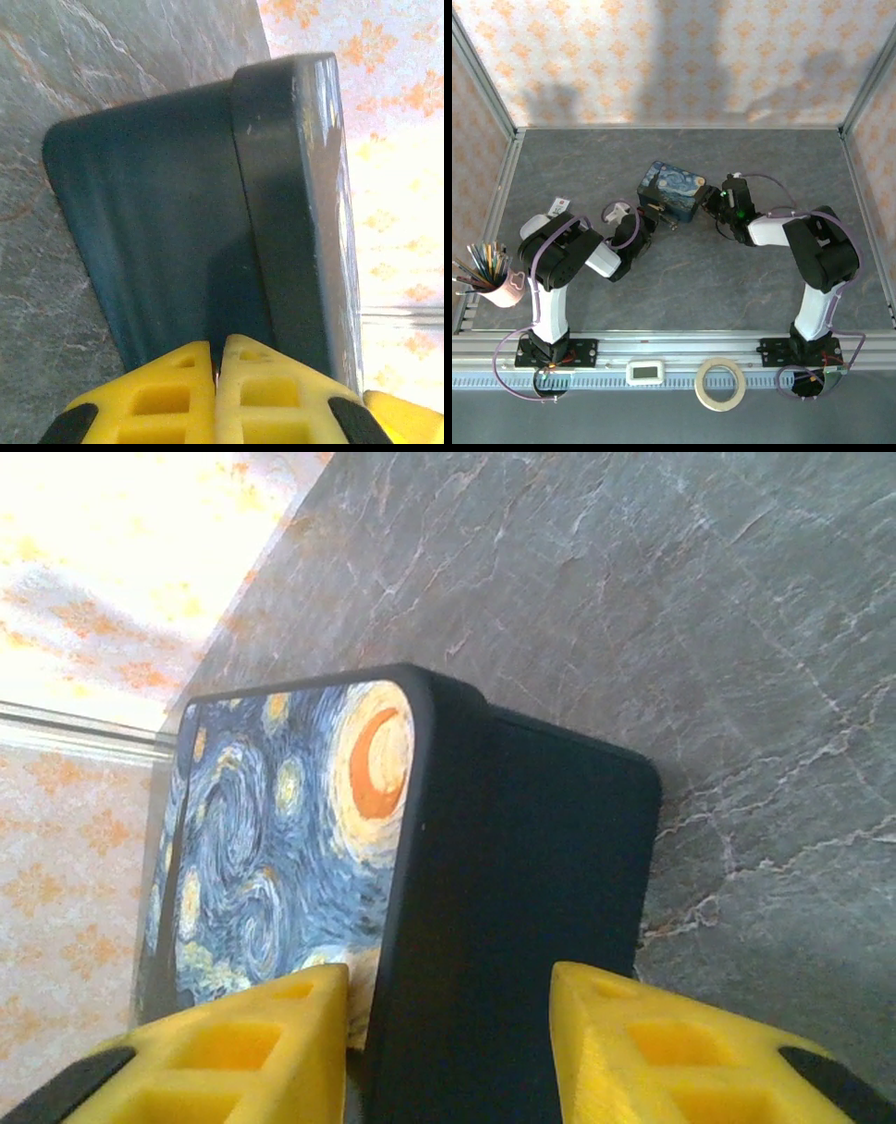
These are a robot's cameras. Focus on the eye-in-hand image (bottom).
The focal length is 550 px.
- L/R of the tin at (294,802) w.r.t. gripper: left
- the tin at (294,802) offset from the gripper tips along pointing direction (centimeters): 4.0
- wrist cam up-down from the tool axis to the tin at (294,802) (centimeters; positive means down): -1.5
